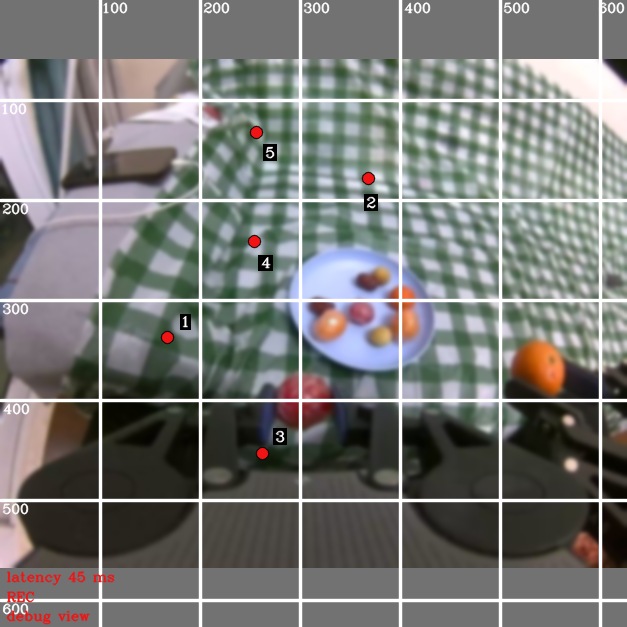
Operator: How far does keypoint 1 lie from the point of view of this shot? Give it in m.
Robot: 0.236 m.
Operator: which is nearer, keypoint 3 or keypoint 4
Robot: Keypoint 3.
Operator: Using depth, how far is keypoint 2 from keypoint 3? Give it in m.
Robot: 0.594 m.
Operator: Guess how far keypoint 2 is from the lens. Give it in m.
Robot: 0.601 m.
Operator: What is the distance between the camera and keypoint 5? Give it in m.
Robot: 0.531 m.
